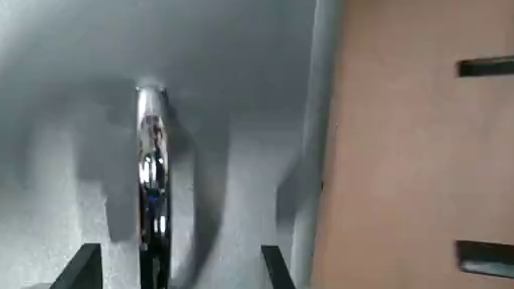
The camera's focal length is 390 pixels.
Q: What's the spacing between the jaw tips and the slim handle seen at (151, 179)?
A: 0.048 m away.
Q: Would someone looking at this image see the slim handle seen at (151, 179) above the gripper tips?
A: Yes.
